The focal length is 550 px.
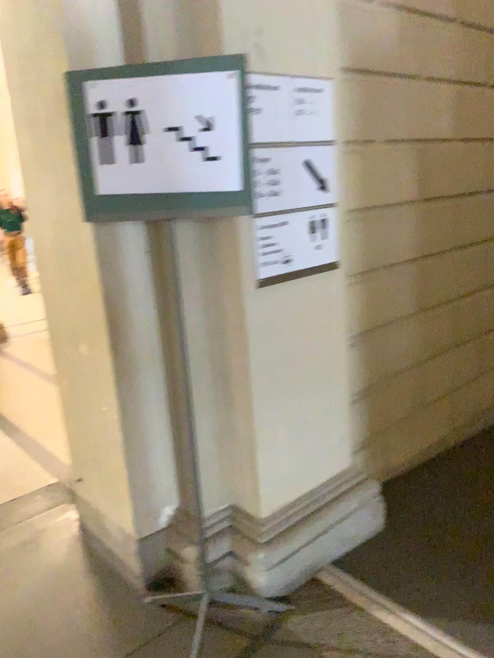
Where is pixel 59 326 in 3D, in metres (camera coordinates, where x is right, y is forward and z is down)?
(-0.76, 2.20, 0.00)

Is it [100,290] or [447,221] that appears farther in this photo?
[447,221]

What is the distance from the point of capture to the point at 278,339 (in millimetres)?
1967

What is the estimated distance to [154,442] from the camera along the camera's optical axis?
6.82ft

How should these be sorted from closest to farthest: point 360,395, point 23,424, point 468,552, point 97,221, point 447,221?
point 97,221
point 468,552
point 360,395
point 447,221
point 23,424

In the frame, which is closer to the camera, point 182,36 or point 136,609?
point 182,36

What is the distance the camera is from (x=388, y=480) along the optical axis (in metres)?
2.85

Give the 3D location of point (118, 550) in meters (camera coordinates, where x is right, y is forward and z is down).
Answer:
(-0.54, 2.28, 0.93)

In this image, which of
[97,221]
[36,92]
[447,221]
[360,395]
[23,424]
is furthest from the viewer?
[23,424]

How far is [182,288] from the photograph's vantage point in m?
1.90

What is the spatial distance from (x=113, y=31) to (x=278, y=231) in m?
0.82

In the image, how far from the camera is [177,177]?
4.94 feet

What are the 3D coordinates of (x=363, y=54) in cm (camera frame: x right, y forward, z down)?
(48, 229, -114)

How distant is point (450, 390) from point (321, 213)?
169 cm

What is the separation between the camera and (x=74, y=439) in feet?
7.55

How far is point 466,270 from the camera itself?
3127 millimetres

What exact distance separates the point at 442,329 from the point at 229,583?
5.90ft

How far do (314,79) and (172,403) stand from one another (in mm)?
1262

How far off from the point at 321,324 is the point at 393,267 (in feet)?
2.44

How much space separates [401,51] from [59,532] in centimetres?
268

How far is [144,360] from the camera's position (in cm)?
198

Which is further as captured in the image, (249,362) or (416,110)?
(416,110)

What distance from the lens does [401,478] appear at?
2883mm
